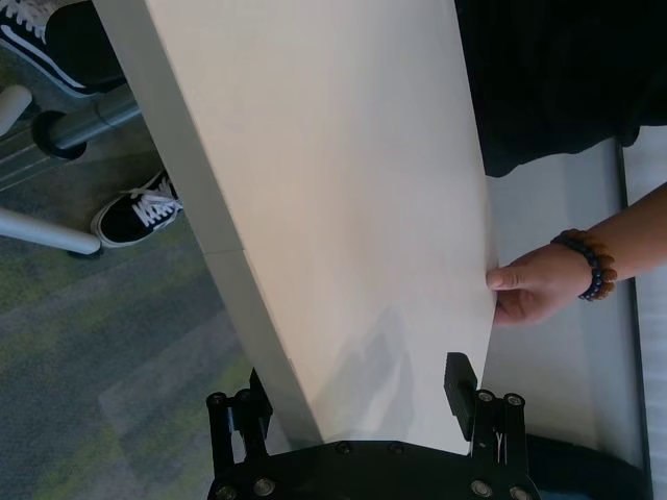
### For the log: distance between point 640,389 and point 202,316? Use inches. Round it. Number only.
52

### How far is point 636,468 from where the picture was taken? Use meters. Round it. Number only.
1.32

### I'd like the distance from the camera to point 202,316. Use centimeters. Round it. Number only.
110

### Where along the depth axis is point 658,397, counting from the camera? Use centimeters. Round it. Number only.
123

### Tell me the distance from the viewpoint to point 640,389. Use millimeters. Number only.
1237

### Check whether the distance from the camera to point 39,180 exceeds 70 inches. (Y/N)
N

